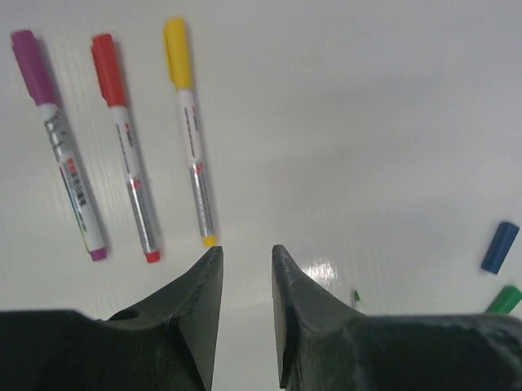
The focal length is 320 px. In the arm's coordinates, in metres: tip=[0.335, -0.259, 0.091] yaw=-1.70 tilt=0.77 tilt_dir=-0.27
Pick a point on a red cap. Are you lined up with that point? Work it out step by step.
Red cap: pixel (103, 53)
Where the gripper would land if lowered vertically: (238, 226)
Gap right in the picture ≈ -0.079 m
Gap up in the picture ≈ 0.107 m
Picture right, in the arm's axes = (cos(yaw), sin(yaw)) = (cos(-1.70), sin(-1.70)) = (-0.129, -0.992)
Picture up, in the arm's axes = (-sin(yaw), cos(yaw)) = (0.992, -0.129)
Move = gap right · picture right + gap up · picture up = -0.079 · (-0.129, -0.992) + 0.107 · (0.992, -0.129) = (0.116, 0.065) m
Target = tip + move = (0.335, -0.259) + (0.116, 0.065) = (0.451, -0.194) m
Length of the move = √(0.116² + 0.065²) = 0.133 m
Lined up (within 0.02 m)? 0.133 ≥ 0.02, so no
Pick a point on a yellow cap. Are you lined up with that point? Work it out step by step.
Yellow cap: pixel (174, 32)
Where the gripper would land if lowered vertically: (238, 226)
Gap right in the picture ≈ -0.039 m
Gap up in the picture ≈ 0.121 m
Picture right, in the arm's axes = (cos(yaw), sin(yaw)) = (cos(-1.70), sin(-1.70)) = (-0.129, -0.992)
Picture up, in the arm's axes = (-sin(yaw), cos(yaw)) = (0.992, -0.129)
Move = gap right · picture right + gap up · picture up = -0.039 · (-0.129, -0.992) + 0.121 · (0.992, -0.129) = (0.125, 0.023) m
Target = tip + move = (0.335, -0.259) + (0.125, 0.023) = (0.460, -0.236) m
Length of the move = √(0.125² + 0.023²) = 0.127 m
Lined up (within 0.02 m)? 0.127 ≥ 0.02, so no
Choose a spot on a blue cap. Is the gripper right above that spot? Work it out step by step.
Blue cap: pixel (506, 232)
Where the gripper would land if lowered vertically: (238, 226)
Gap right in the picture ≈ 0.205 m
Gap up in the picture ≈ -0.009 m
Picture right, in the arm's axes = (cos(yaw), sin(yaw)) = (cos(-1.70), sin(-1.70)) = (-0.129, -0.992)
Picture up, in the arm's axes = (-sin(yaw), cos(yaw)) = (0.992, -0.129)
Move = gap right · picture right + gap up · picture up = 0.205 · (-0.129, -0.992) + (-0.009) · (0.992, -0.129) = (-0.035, -0.202) m
Target = tip + move = (0.335, -0.259) + (-0.035, -0.202) = (0.300, -0.461) m
Length of the move = √((-0.035)² + (-0.202)²) = 0.205 m
Lined up (within 0.02 m)? 0.205 ≥ 0.02, so no
